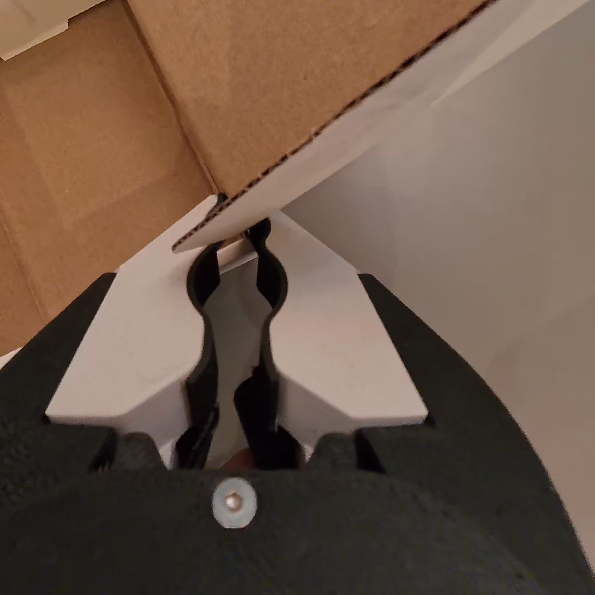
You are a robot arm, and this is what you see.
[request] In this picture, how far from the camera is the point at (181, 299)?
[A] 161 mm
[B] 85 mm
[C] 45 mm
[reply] B
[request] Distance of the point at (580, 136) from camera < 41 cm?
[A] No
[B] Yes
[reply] B
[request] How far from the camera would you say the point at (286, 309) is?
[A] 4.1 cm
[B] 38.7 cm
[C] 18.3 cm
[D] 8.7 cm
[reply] D
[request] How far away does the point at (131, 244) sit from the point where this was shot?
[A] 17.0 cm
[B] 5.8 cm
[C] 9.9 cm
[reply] A
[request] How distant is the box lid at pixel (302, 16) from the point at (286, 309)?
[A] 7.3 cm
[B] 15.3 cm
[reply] A
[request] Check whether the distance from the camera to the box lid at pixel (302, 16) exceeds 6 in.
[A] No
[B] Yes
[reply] A
